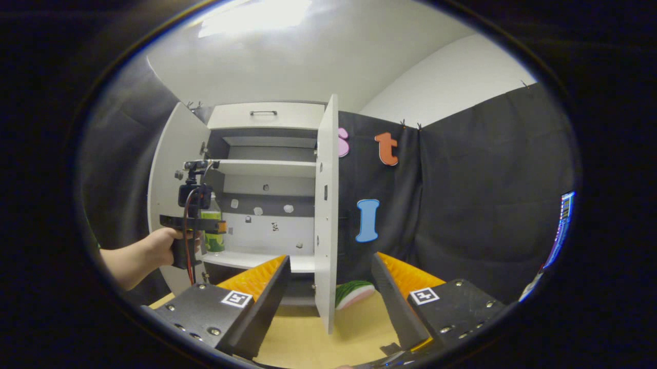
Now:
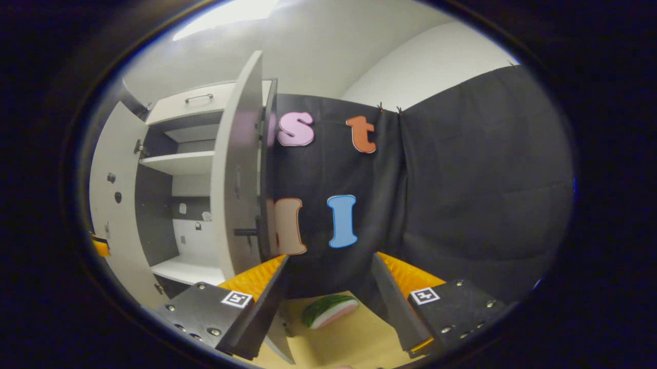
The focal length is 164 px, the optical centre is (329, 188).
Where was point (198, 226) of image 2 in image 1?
[248, 219]
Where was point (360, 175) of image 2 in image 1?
[384, 183]
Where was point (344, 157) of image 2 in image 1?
[371, 168]
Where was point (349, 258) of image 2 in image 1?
[369, 252]
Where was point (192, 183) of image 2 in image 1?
[243, 182]
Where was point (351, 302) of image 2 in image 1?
[370, 286]
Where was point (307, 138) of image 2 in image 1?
[344, 151]
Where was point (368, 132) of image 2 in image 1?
[392, 147]
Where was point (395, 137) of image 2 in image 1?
[415, 151]
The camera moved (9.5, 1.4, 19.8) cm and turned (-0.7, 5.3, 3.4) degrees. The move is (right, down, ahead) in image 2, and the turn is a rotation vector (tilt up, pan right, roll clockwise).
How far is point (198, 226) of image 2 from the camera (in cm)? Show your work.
Same point in image 1: (248, 219)
Lens distortion: too large to triangulate
Estimated depth ≈ 54.7 cm
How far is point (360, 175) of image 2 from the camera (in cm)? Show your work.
Same point in image 1: (384, 183)
Lens distortion: small
With the camera's turn undone = (384, 183) rotated by (0.7, -5.3, -3.4) degrees = (367, 178)
Shift in x = 367 - 360 = 7 px, too small to triangulate
Estimated depth ≈ 90.6 cm
